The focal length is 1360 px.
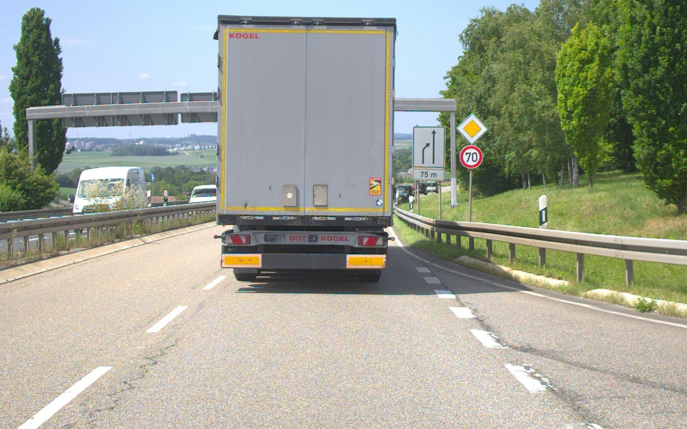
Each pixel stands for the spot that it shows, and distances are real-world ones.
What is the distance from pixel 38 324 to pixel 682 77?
68.0 feet

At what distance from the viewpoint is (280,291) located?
2010cm

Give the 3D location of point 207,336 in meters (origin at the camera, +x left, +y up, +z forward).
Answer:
(1.42, -1.27, 14.28)

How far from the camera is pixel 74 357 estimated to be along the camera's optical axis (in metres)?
12.4

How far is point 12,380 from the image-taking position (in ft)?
35.8

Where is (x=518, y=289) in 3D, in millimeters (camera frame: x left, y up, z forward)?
(-2723, -1166, 21218)

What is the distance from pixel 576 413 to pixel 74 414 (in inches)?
137

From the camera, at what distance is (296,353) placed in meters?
12.8

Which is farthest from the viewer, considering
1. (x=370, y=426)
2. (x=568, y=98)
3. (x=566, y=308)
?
(x=568, y=98)

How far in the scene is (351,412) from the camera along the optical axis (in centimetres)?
949

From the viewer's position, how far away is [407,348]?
1341cm

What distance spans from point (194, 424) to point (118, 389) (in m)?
1.67

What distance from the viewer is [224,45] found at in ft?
62.3

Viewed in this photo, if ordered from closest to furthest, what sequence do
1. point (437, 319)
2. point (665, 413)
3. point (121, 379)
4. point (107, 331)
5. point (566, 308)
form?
point (665, 413) → point (121, 379) → point (107, 331) → point (437, 319) → point (566, 308)

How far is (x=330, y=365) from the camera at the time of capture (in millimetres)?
12062

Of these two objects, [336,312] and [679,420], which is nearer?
[679,420]

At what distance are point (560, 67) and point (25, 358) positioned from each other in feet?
176

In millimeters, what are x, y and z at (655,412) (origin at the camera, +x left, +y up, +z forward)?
(-2201, -1391, 9623)

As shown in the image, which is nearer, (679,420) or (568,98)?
(679,420)

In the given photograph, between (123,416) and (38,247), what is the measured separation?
19067 mm

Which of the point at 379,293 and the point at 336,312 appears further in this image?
the point at 379,293

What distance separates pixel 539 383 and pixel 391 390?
132 cm

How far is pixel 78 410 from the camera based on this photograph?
9.41m
